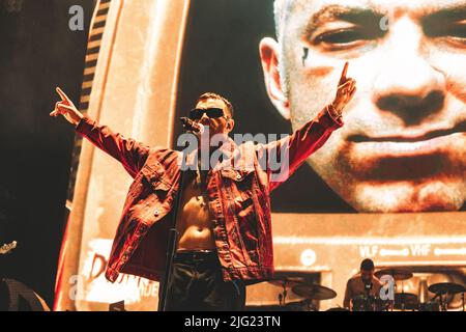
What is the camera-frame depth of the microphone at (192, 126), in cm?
298.4
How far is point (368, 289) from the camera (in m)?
4.898
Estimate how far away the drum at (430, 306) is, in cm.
480.9
